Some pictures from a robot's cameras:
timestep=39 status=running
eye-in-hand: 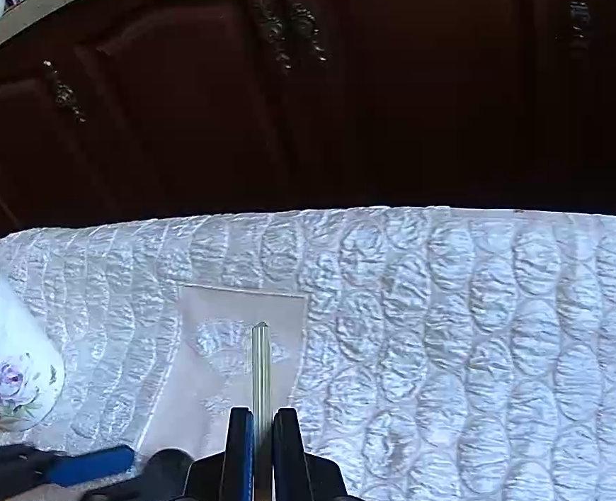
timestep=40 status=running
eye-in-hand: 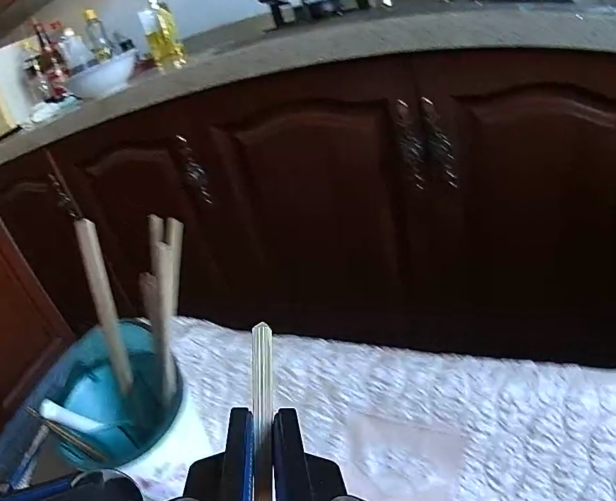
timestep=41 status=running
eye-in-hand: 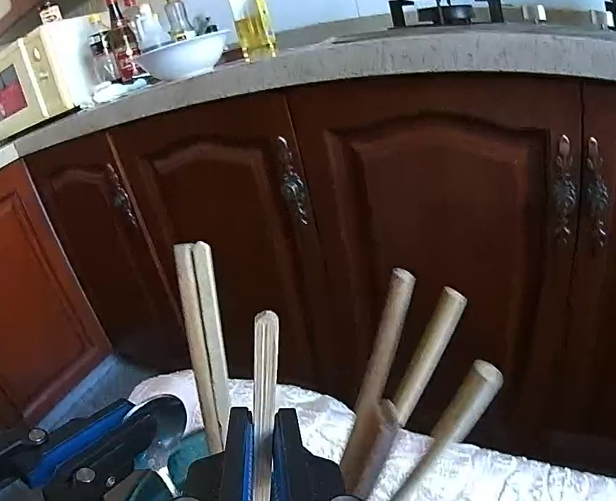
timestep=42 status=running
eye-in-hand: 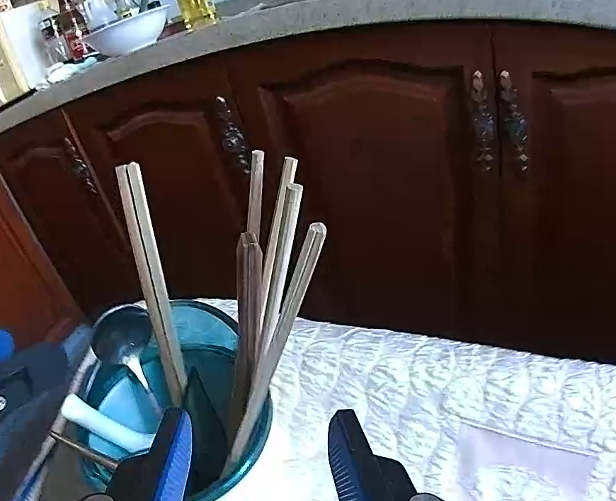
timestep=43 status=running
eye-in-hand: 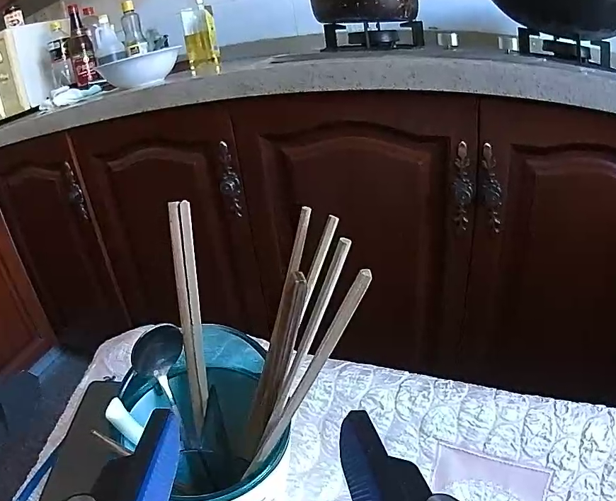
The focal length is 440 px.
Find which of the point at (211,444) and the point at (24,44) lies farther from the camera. the point at (24,44)
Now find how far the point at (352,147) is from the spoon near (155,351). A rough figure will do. roughly 20 inches
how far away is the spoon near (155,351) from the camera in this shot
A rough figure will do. roughly 11 inches
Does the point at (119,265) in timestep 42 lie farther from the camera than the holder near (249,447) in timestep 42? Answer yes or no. yes
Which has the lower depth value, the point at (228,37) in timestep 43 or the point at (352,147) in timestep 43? the point at (352,147) in timestep 43
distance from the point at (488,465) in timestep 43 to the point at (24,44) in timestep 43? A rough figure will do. roughly 57 inches
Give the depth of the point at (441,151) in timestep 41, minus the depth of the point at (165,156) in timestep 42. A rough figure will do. -9 inches
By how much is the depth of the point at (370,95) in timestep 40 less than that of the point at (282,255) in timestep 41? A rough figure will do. 5 inches
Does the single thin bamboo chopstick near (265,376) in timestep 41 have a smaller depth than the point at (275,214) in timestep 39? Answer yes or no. yes
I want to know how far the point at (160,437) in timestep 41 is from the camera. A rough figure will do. roughly 7 inches
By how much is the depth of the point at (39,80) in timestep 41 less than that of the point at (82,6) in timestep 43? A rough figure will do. 8 inches
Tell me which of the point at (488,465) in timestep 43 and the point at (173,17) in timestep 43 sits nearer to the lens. the point at (488,465) in timestep 43
